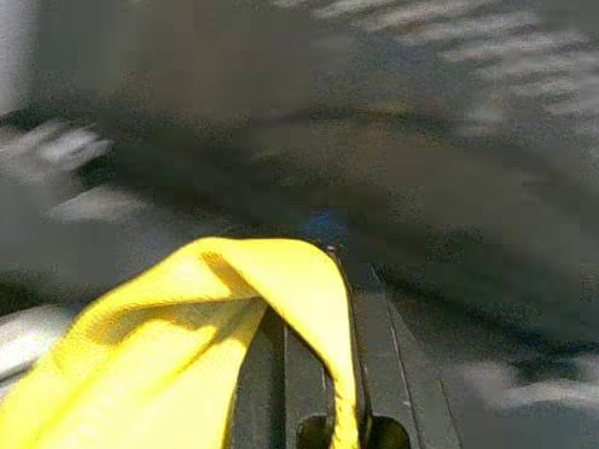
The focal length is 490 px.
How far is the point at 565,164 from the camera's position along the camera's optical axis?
0.737 ft

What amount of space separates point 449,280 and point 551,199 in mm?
60

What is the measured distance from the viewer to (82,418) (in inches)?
3.28

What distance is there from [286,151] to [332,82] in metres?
0.044

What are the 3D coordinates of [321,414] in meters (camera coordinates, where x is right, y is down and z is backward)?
(0.003, 0.026, -0.068)

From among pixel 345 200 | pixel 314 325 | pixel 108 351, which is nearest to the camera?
pixel 314 325

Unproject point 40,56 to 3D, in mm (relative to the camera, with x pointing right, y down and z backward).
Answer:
(-154, -100, -276)

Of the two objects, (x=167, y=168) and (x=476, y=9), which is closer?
(x=476, y=9)

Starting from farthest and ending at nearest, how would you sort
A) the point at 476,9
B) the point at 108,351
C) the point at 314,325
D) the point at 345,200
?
1. the point at 345,200
2. the point at 476,9
3. the point at 108,351
4. the point at 314,325

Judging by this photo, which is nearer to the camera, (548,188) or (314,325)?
(314,325)

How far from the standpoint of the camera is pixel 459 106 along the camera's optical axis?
0.229 metres

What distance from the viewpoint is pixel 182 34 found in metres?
0.254

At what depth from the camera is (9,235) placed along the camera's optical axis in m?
0.273

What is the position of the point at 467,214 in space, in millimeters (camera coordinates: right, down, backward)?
(82, -5, -244)

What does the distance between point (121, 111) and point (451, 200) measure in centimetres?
19.0

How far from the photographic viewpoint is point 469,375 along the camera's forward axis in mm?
224

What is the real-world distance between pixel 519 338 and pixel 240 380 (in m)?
0.195

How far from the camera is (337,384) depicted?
0.071m

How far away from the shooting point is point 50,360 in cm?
10.5

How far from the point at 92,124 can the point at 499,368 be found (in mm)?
254

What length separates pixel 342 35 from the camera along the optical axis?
9.13 inches

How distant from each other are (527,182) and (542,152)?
0.60 inches

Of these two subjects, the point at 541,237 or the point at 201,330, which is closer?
the point at 201,330
